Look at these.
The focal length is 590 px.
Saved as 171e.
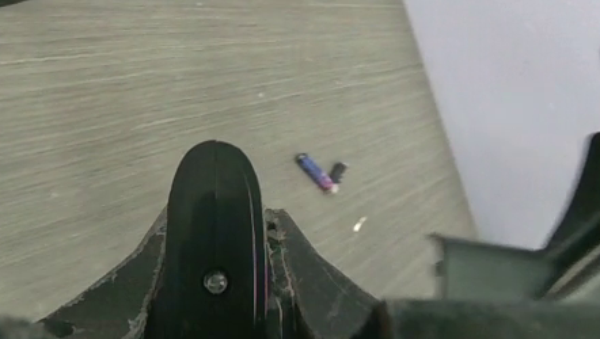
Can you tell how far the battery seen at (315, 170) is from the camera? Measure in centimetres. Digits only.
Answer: 53
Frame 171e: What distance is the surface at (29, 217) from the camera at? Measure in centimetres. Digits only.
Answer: 31
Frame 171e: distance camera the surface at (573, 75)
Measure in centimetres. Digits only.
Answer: 75
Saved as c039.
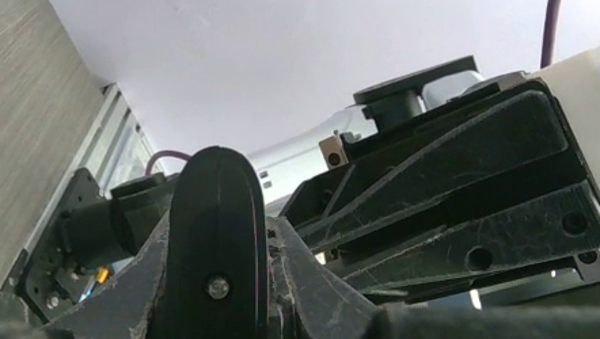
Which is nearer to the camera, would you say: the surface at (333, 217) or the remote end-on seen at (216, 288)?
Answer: remote end-on seen at (216, 288)
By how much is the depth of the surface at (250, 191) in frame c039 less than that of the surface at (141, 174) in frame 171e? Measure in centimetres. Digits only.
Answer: 29
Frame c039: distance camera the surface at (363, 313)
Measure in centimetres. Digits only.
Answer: 8
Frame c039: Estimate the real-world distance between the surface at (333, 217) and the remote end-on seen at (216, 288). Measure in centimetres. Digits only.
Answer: 12
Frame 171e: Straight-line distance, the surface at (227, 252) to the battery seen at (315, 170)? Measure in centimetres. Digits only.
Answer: 43
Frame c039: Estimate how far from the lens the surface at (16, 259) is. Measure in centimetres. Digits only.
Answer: 50
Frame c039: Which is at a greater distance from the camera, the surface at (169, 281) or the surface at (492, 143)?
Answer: surface at (492, 143)
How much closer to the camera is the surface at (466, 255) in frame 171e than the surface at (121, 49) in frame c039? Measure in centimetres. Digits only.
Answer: 56
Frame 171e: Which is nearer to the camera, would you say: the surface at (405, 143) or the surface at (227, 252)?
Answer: surface at (227, 252)
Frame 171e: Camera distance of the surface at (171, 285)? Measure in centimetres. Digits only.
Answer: 9
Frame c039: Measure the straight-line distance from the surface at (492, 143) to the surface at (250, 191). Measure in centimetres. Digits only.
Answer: 14
